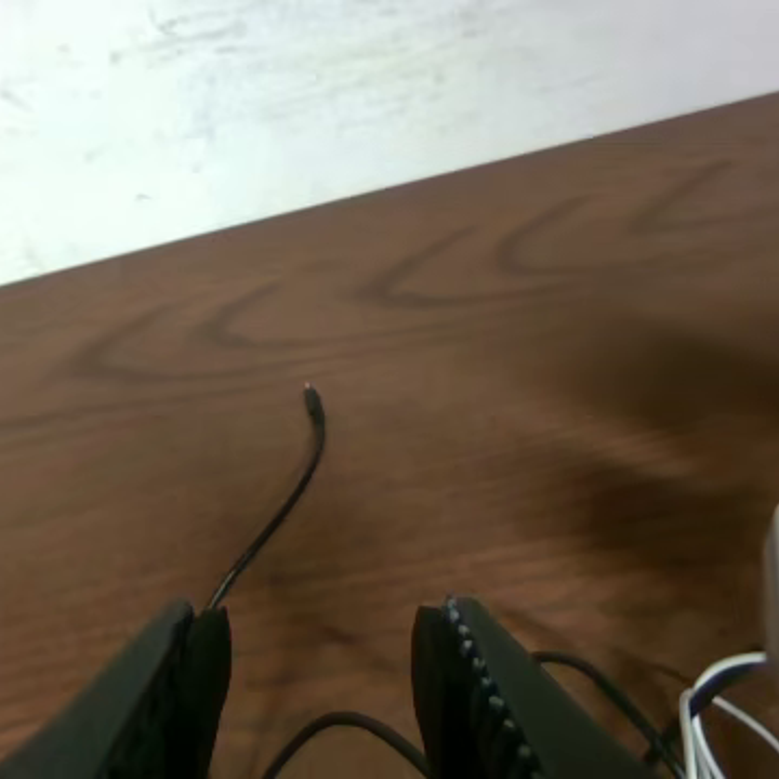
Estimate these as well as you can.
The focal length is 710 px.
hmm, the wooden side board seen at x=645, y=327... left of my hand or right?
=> Pretty sure it's right.
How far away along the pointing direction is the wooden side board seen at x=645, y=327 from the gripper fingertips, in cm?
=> 34.6 centimeters.
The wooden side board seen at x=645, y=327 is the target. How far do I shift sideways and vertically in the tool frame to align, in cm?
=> Go 20.5 centimeters right and 8.7 centimeters down.
